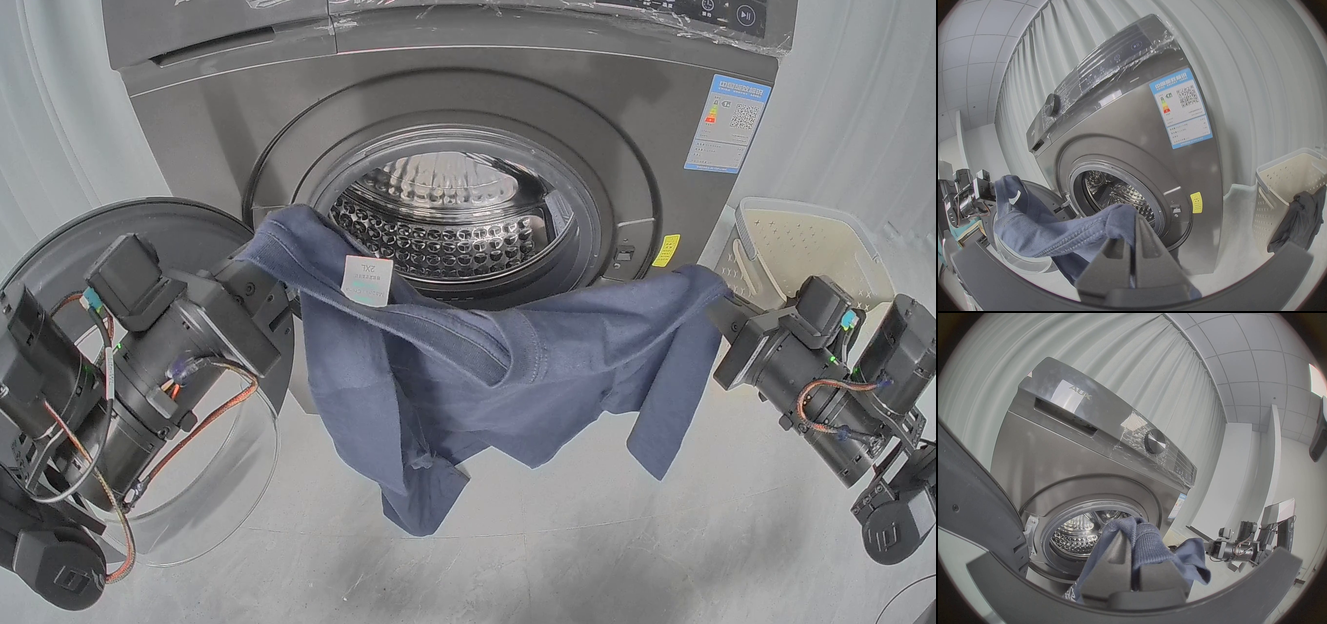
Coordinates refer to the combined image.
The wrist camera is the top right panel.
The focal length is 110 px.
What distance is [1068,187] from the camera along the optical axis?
357mm

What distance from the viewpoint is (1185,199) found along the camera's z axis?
207 millimetres

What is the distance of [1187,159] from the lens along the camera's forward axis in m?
0.18

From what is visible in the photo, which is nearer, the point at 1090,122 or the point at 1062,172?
the point at 1090,122

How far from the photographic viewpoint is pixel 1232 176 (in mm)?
628

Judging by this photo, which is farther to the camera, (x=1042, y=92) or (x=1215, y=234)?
(x=1042, y=92)

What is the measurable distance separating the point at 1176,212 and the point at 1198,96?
0.23 m

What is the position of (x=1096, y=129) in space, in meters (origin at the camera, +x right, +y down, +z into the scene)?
(-0.073, -0.052, 0.220)

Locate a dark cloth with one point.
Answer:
[1300,218]

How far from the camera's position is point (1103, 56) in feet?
0.52

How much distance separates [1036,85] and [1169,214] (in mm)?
1600

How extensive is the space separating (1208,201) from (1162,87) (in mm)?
219

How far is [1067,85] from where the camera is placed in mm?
208

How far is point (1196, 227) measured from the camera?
218 millimetres

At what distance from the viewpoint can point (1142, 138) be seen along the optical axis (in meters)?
0.19

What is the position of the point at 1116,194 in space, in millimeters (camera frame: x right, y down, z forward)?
(-99, 243, 681)

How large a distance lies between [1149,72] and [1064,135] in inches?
9.60

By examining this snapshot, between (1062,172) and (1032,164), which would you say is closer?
(1062,172)
